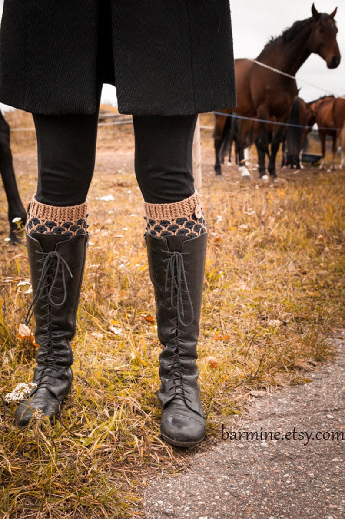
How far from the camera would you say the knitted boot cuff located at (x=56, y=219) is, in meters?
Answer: 1.385 m
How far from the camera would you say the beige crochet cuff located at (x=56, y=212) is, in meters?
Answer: 1.382 m
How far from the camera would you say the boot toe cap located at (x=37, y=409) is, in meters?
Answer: 1.305 m
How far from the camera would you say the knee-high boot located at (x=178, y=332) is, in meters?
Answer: 1.405 m
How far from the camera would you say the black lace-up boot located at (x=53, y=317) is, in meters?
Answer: 1.426 m
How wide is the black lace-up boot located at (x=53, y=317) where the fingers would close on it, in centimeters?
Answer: 10.0 cm
